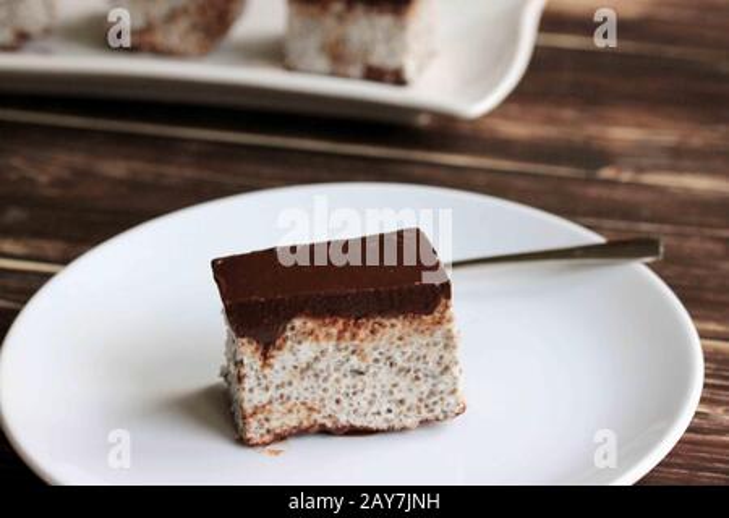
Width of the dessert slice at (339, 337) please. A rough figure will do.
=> I'd estimate 6 cm.
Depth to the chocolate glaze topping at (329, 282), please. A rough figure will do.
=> I'd estimate 58 cm.
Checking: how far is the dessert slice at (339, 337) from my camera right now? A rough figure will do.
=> About 58 cm from the camera.
